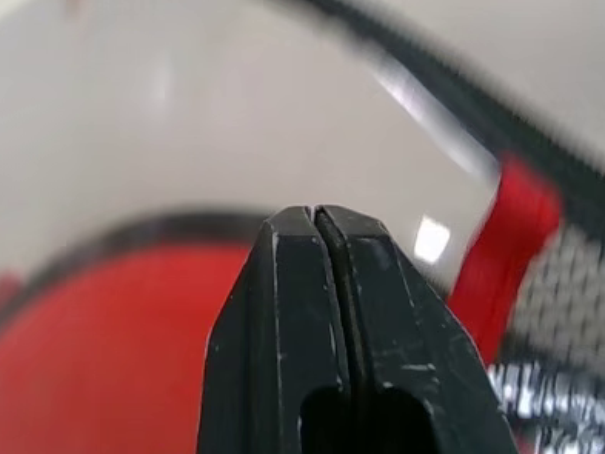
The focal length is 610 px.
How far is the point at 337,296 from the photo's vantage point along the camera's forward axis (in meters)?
0.072

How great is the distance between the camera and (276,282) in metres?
0.071

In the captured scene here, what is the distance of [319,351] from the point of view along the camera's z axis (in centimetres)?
6.4

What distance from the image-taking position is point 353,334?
0.220 feet

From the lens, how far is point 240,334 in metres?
0.068

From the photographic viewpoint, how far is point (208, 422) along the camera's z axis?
0.063 meters

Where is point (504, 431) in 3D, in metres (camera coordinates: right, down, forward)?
(0.020, 0.020, 0.063)

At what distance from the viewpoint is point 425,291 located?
7.3 cm

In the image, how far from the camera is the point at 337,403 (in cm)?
6.3

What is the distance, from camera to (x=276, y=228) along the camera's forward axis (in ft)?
0.270
